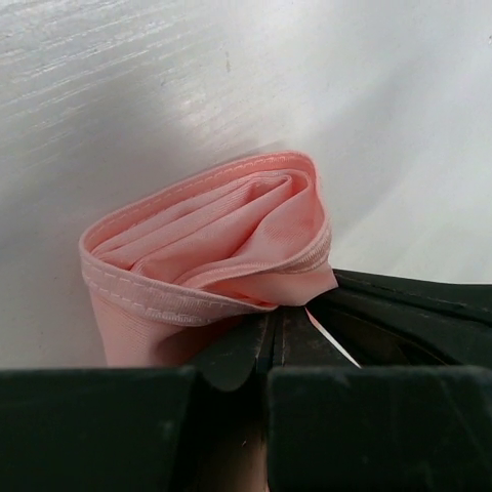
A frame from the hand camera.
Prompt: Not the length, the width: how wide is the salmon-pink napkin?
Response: 0.041m

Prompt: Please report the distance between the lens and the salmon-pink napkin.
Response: 0.111m

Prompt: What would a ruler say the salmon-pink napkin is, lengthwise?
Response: 0.067m

